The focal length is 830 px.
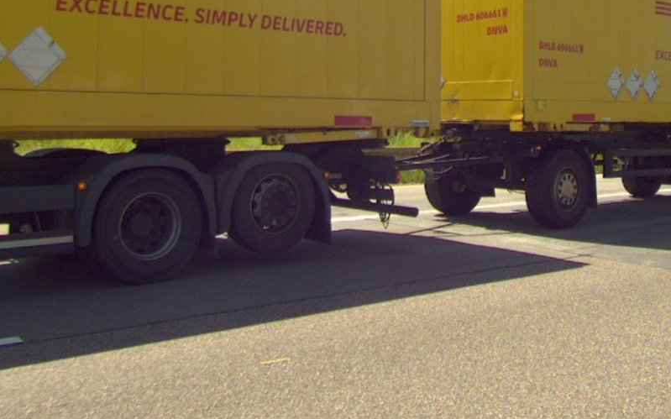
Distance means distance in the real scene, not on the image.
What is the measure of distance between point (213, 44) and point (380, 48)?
203 centimetres

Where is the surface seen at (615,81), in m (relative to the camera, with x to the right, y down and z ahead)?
(3.99, -1.74, 11.53)

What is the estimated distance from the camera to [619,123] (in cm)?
1181

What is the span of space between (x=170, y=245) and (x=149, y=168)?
2.53 feet

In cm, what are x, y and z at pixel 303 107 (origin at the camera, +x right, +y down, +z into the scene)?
(-32, -99, 841)

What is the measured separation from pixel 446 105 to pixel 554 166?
2220mm

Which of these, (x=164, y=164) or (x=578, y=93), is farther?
(x=578, y=93)

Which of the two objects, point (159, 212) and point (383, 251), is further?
point (383, 251)

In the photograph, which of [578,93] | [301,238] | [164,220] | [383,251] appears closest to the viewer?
[164,220]

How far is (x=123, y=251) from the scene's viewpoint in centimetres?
743

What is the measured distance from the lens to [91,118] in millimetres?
7177

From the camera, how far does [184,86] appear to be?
25.1 ft

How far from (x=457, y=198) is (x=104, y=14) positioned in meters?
6.96

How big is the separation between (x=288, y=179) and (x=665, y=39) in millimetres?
6965

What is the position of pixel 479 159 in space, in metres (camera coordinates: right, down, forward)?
(1.93, -0.64, 11.02)

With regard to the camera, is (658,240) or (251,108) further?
(658,240)

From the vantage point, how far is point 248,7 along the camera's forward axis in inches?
313

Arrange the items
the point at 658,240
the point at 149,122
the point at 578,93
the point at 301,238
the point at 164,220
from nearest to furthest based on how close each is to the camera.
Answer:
the point at 149,122 < the point at 164,220 < the point at 301,238 < the point at 658,240 < the point at 578,93

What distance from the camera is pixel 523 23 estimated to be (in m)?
10.4

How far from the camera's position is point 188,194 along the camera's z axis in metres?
7.78

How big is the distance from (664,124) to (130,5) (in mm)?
9892

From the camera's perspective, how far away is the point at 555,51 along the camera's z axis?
10704mm

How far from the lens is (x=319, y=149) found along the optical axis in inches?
410
